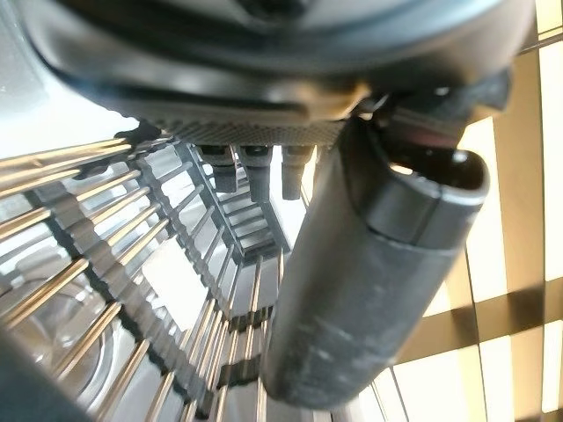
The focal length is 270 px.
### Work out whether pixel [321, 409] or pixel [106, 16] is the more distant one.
It's pixel [321, 409].

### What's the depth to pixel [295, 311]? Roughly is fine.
Its depth is about 7 centimetres.

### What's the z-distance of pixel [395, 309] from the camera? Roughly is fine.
Maybe 5 centimetres.

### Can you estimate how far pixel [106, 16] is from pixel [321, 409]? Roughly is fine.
Estimated: 10 centimetres.

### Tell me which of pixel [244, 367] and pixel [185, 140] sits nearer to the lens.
Pixel [185, 140] is the nearer one.

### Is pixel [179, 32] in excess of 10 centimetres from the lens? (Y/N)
N

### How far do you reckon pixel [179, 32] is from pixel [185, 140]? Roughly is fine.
Somewhere around 4 centimetres.

